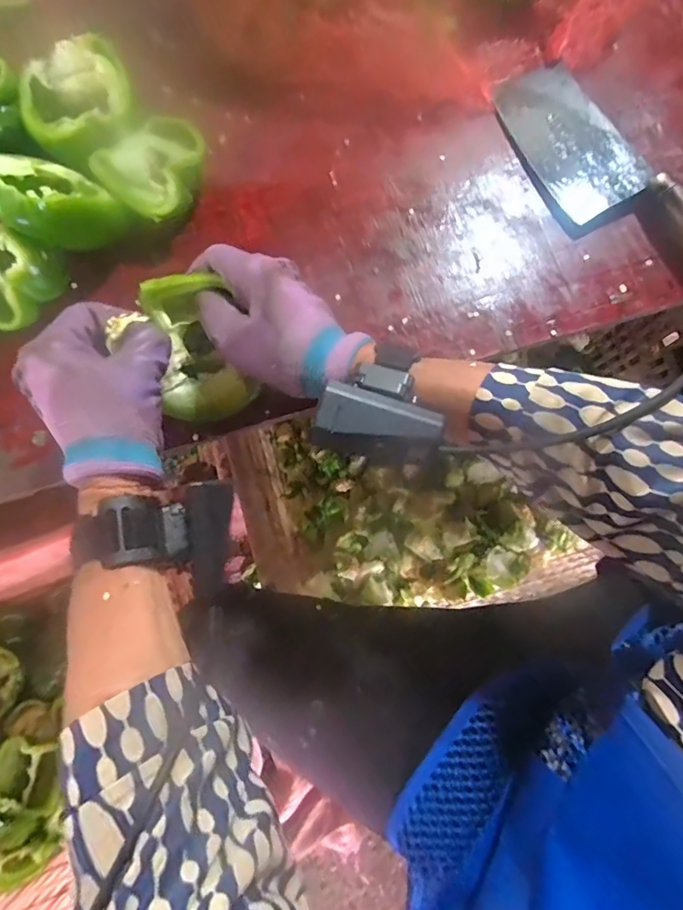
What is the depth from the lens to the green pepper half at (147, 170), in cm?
39.4
